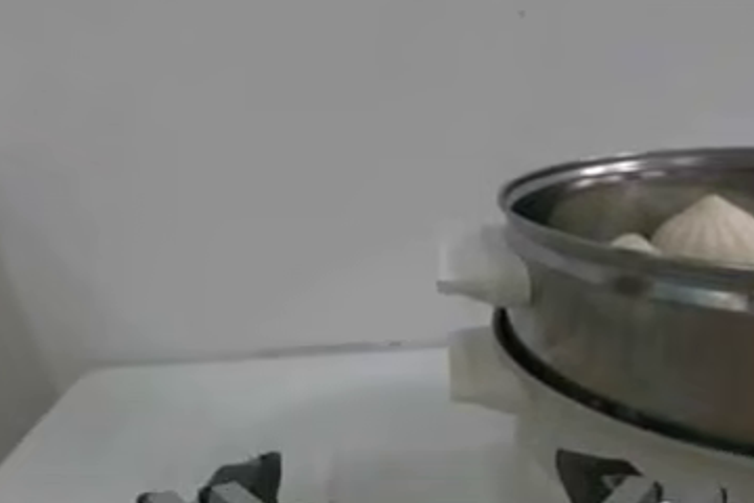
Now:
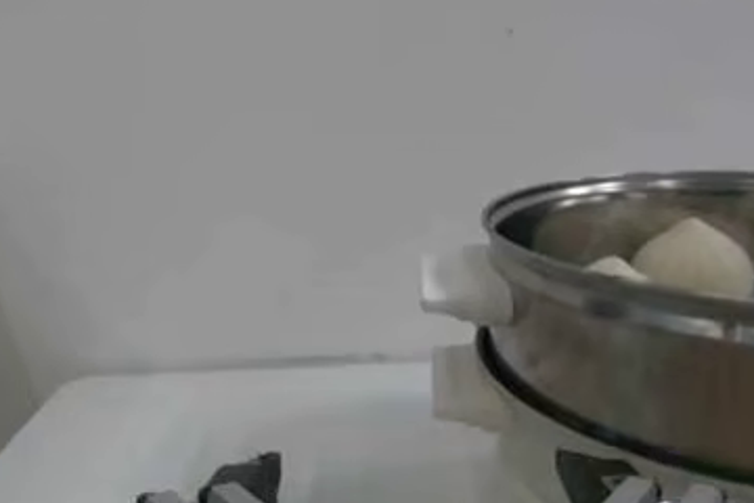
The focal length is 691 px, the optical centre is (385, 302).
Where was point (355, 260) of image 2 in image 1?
[368, 247]
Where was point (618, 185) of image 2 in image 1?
[636, 164]
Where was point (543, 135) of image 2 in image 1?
[557, 116]
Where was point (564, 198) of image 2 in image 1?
[580, 178]
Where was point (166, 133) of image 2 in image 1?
[177, 122]
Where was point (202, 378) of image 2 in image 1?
[218, 367]
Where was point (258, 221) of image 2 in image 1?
[271, 209]
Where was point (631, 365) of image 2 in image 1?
[652, 341]
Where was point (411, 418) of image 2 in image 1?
[431, 402]
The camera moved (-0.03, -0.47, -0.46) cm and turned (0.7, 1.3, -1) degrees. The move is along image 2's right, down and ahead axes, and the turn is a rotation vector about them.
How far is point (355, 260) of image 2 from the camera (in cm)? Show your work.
Match in image 1: (368, 247)
Lens distortion: small
With the camera's turn undone = (368, 247) rotated by (-0.7, -1.3, 1) degrees = (353, 255)
Shift in y = 255 − 260 = -5 px, too small to triangulate
Depth by eye ≈ 70.5 cm
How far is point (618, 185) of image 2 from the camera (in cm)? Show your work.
Match in image 1: (636, 164)
Lens distortion: small
With the camera's turn undone = (636, 164) rotated by (-0.7, -1.3, 1) degrees = (620, 178)
Shift in y = 178 − 185 = -7 px, too small to triangulate
Depth by eye ≈ 47.0 cm
